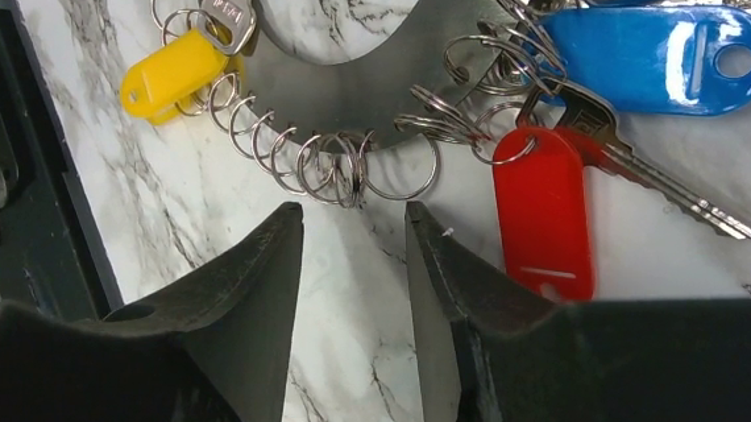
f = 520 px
Starting at the camera, which would the arm touch after the longer straight move, the yellow-tagged key at (175, 75) or the red-tagged key at (544, 207)?
the yellow-tagged key
With depth measured from the camera, does `depth(the blue-tagged key at (647, 56)) < depth(the yellow-tagged key at (175, 75))` hold?
yes
Once the image is turned upside down by a half-turn rotation, is the red-tagged key at (544, 207) on the right or left of the yellow-tagged key at (175, 75)?
left
Sweeping the yellow-tagged key at (175, 75) closer to the blue-tagged key at (647, 56): fingers go on which side of the yellow-tagged key at (175, 75), left or right, in the camera view?
left
Which half of the photo would a careless crop have to discard to lose the red-tagged key at (544, 207), left or right?
right
Trimming the image upward from its lower edge, which of the red-tagged key at (544, 207) or the yellow-tagged key at (175, 75) is the first to be trimmed off?
the red-tagged key
